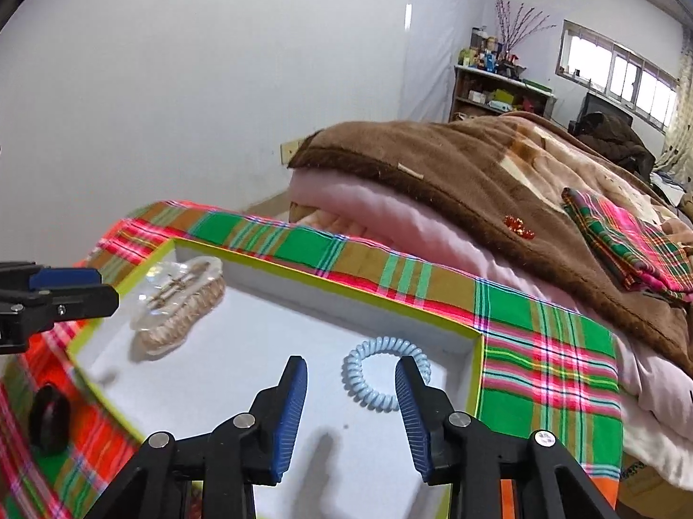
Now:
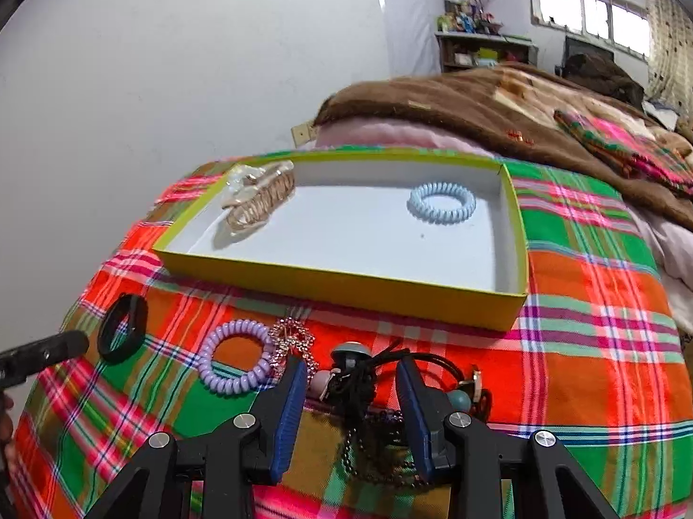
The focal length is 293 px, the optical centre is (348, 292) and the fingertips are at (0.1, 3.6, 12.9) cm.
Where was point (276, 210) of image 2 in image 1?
[199, 322]
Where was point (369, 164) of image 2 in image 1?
[310, 290]
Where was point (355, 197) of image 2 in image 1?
[287, 330]
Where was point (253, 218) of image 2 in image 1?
[168, 336]
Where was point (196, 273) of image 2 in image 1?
[101, 400]
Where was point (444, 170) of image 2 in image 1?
[401, 322]
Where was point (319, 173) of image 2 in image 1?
[254, 281]
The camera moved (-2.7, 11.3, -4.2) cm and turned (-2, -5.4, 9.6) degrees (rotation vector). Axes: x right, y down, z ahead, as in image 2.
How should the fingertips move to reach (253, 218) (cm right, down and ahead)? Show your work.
Match in image 1: (168, 336)
Lens distortion: too large to triangulate
Depth ≈ 23.7 cm
Right of the camera ≈ -8.2 cm
Down from the camera ≈ -6.4 cm
From the fingertips = (right, down, depth) − fingertips = (-8.2, -6.4, 23.7) − (0.1, 3.6, 12.9) = (-8.3, -10.0, 10.8) cm
Between the fingers? no
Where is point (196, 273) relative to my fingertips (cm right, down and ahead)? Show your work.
Match in image 1: (101, 400)
Lens distortion: too large to triangulate
Depth ≈ 20.8 cm
Right of the camera ≈ -12.0 cm
Down from the camera ≈ -1.4 cm
From the fingertips = (right, down, depth) − fingertips = (-12.0, -1.4, 20.8) − (0.1, 3.6, 12.9) = (-12.1, -5.0, 7.9) cm
Between the fingers? no
